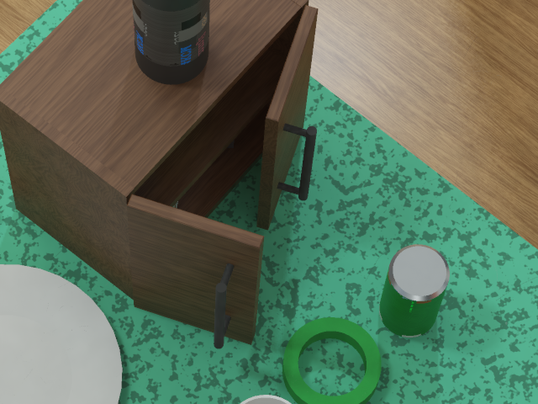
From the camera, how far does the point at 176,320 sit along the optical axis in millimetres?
2141

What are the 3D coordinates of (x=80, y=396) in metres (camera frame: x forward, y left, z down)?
(2.096, 0.208, 0.213)

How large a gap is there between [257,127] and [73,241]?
0.863ft

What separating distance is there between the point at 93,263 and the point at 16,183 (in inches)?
5.03

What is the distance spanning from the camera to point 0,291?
7.018ft

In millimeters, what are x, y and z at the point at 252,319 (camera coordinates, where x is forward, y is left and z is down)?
(2060, 18, 127)

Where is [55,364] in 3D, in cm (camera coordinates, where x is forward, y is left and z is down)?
(211.4, 23.7, 18.0)

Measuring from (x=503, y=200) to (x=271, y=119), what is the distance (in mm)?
1140

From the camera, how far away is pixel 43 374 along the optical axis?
6.918 feet

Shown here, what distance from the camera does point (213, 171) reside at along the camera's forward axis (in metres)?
2.209

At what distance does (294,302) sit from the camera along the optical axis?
216.0cm

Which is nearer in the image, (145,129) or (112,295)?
(145,129)

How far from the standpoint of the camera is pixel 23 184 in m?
2.102

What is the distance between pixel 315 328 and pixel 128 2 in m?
0.423

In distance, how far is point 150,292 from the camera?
2088 mm

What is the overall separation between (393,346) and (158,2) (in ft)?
1.799

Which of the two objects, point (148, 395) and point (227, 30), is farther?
point (148, 395)

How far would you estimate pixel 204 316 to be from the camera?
6.895 ft

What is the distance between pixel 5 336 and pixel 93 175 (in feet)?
0.985

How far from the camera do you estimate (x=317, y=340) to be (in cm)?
214.0
